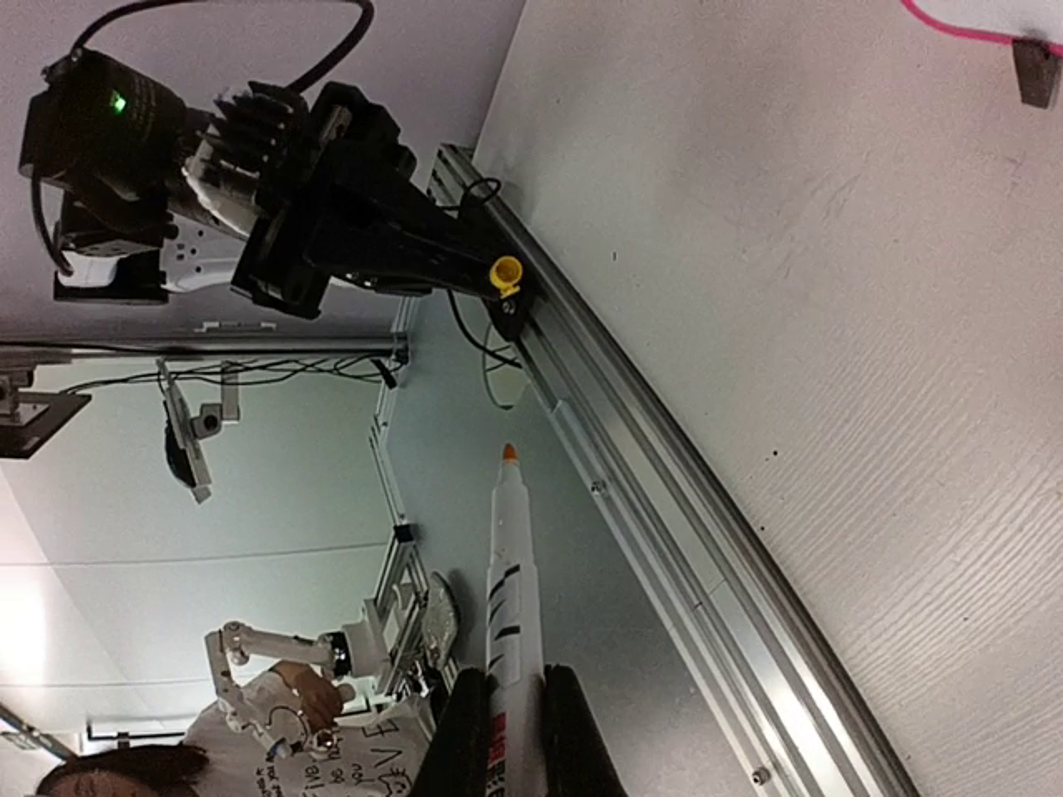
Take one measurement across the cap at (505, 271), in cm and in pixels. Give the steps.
Physical span ≈ 1.7 cm
Endpoints: (505, 256), (505, 298)
Span in the image = 298 − 256 = 42 px
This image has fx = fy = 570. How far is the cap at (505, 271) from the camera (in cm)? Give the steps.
Distance from the camera = focal length × physical span ÷ span in the image = 570 × 1.7 ÷ 42 = 23.1 cm
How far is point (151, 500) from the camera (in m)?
1.410
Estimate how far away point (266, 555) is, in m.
1.768
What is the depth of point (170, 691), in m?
2.232
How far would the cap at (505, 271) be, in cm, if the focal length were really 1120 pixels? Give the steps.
Distance from the camera = focal length × physical span ÷ span in the image = 1120 × 1.7 ÷ 42 = 45.3 cm
